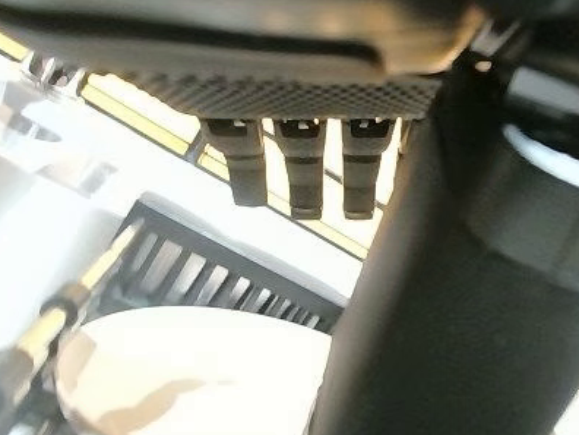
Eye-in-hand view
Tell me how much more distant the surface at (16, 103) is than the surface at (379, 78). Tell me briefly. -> 0.310 m.
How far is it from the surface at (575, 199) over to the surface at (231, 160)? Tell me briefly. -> Approximately 0.112 m.
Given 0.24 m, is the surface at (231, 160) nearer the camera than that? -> Yes.
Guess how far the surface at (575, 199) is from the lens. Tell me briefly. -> 0.042 m.
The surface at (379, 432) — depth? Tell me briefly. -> Estimated at 0.057 m.
